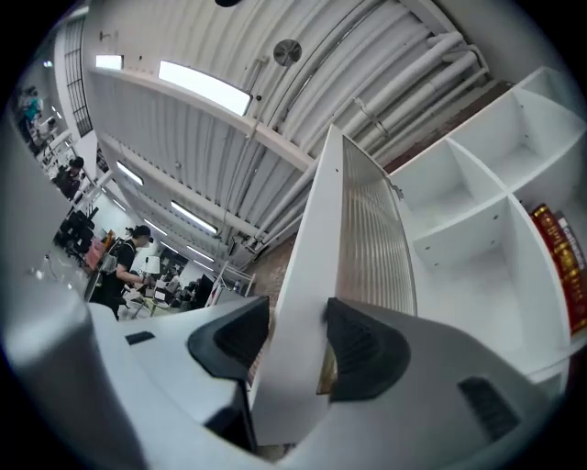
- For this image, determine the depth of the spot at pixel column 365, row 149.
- 909 millimeters
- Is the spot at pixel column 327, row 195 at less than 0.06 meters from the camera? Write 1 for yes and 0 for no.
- 0
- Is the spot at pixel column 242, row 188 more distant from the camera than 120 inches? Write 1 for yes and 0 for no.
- 0
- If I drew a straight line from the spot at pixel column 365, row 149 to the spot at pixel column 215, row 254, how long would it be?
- 4835 millimeters
